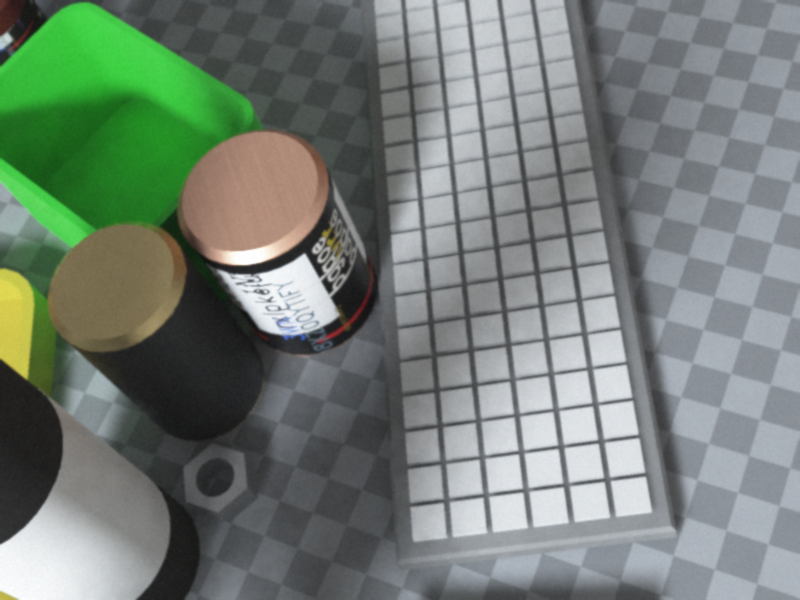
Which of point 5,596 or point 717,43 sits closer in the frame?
point 5,596

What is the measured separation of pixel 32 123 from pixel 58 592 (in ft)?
0.984

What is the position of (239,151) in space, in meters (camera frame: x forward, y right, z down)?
(0.555, -0.076, -0.071)

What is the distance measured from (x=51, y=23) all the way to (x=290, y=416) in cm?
26.1

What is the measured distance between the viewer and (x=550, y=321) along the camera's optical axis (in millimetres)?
584

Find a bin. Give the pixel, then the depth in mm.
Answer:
(108, 127), 722 mm

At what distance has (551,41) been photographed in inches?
26.10

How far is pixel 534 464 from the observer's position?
552 millimetres

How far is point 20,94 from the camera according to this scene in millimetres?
662

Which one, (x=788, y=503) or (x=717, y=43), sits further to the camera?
(x=717, y=43)

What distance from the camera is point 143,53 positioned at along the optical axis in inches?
25.52

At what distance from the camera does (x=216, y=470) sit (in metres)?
0.600

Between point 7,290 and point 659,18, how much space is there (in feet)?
1.335

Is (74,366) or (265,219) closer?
(265,219)

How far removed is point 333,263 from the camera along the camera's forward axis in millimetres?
562

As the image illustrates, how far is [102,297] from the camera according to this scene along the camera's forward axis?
1.701 feet

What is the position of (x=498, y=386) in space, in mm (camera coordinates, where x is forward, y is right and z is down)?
(573, 48, 43)

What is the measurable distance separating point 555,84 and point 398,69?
93 mm
